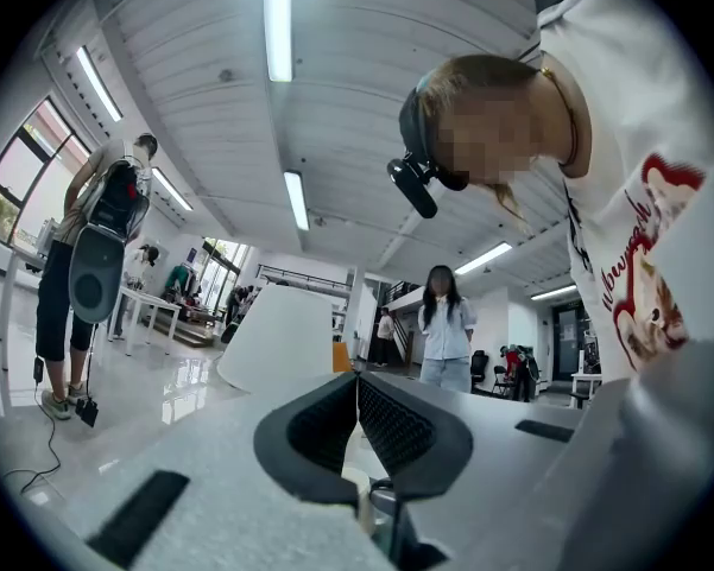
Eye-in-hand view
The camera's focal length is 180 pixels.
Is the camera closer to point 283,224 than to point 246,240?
yep

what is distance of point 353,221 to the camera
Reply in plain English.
Looks like 2.91 m.

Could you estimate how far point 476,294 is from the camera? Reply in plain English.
4.85 m from the camera.

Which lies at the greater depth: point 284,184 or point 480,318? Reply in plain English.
It's point 480,318.

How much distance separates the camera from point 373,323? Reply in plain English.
Roughly 5.40 m.

